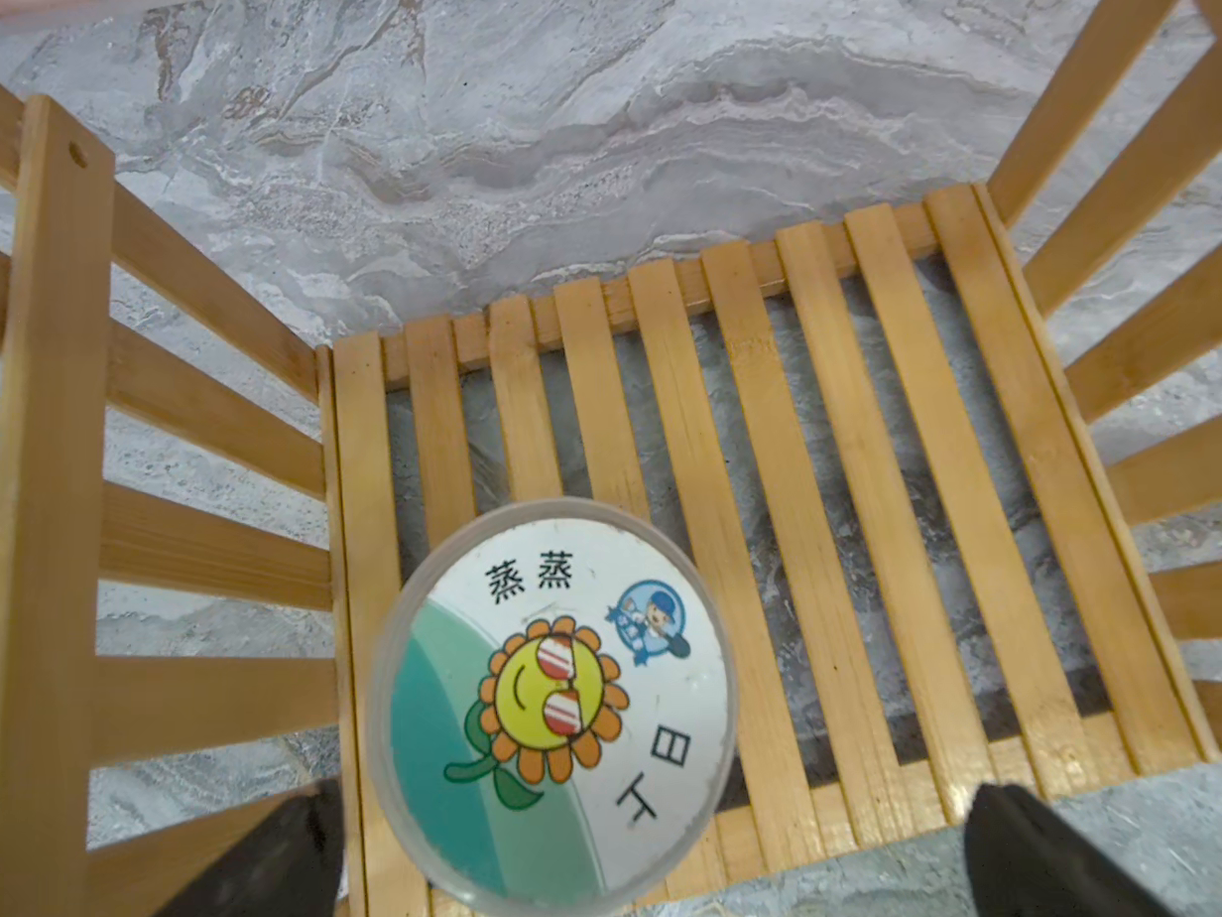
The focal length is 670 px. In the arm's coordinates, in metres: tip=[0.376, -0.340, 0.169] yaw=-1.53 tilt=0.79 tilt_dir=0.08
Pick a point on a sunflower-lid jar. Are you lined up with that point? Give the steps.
Sunflower-lid jar: at (558, 713)
Going straight down, the gripper lands at: (664, 765)
Offset right in the image ≈ -0.024 m
Offset up in the image ≈ 0.010 m
Image right, in the arm's axes = (cos(yaw), sin(yaw)) = (cos(-1.53), sin(-1.53)) = (0.041, -0.999)
Image up, in the arm's axes = (-sin(yaw), cos(yaw)) = (0.999, 0.041)
Move = offset right × image right + offset up × image up = -0.024 × (0.041, -0.999) + 0.010 × (0.999, 0.041) = (0.009, 0.024) m
New position = tip + move = (0.376, -0.340) + (0.009, 0.024) = (0.385, -0.316) m
Length of the move = √(0.009² + 0.024²) = 0.026 m
Lined up (within 0.02 m)? 0.026 ≥ 0.02, so no
